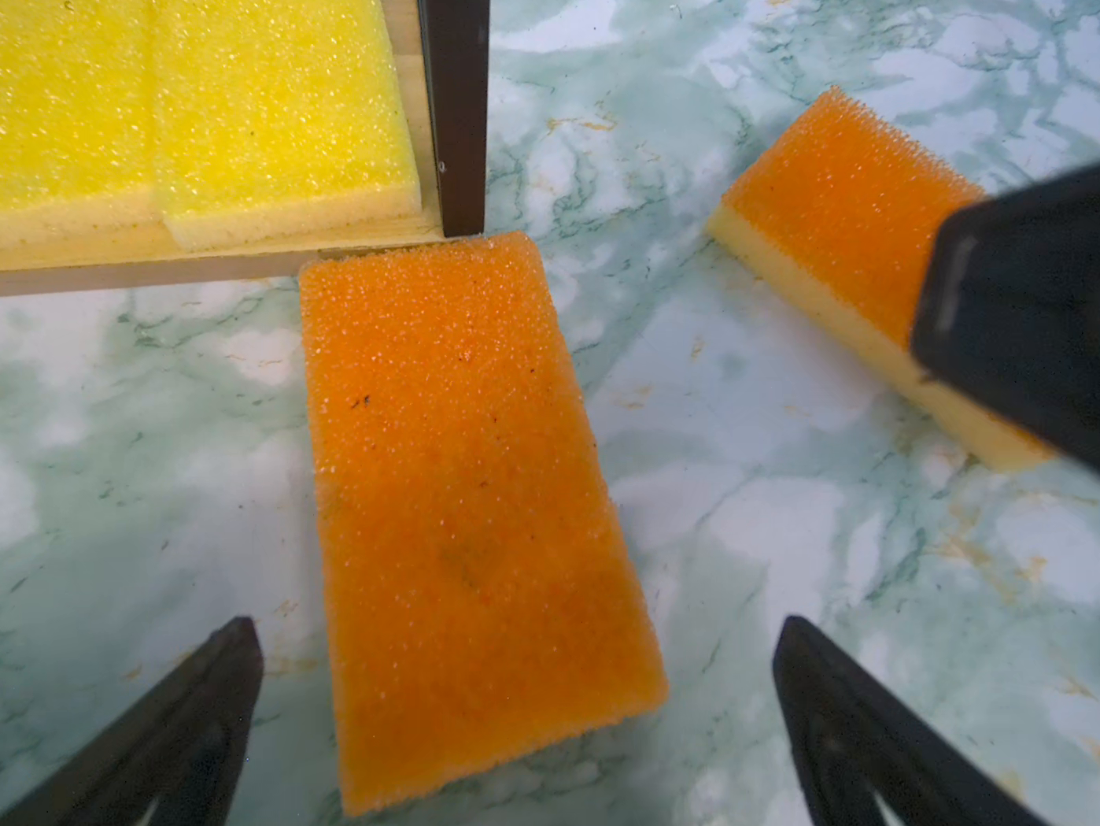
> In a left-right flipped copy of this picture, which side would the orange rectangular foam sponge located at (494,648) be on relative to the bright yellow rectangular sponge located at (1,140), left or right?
Left.
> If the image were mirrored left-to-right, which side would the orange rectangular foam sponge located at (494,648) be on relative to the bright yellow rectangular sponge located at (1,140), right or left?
Left.
